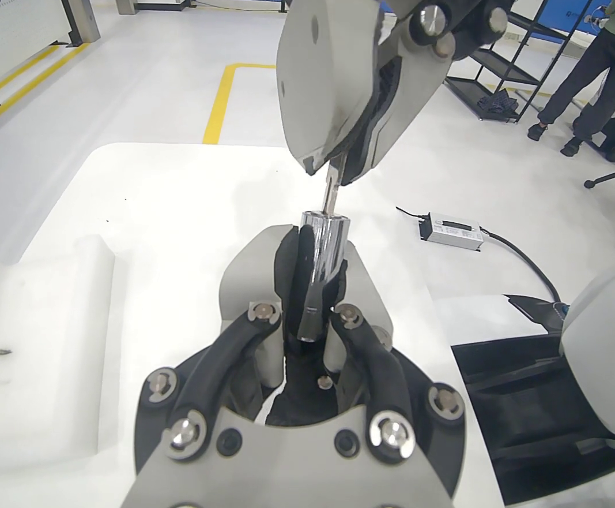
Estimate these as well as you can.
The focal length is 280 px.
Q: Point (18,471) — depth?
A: 0.22 meters
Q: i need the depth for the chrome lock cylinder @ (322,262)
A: 0.10 meters
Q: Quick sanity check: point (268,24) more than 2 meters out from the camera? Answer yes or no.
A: yes
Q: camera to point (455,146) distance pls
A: 1.97 meters
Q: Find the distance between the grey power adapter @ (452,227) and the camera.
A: 1.33 meters
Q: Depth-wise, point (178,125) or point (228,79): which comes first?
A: point (178,125)
